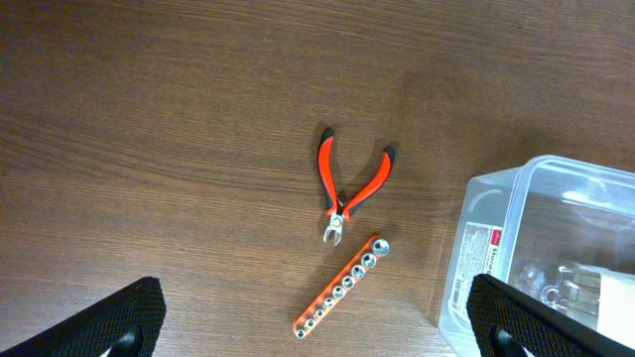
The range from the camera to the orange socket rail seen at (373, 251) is 31 centimetres.
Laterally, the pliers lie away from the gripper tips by 2 centimetres to the right.
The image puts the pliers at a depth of 31 centimetres.
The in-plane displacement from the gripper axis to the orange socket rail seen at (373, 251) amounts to 5 centimetres to the right and 13 centimetres down.
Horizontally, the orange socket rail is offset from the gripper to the right.
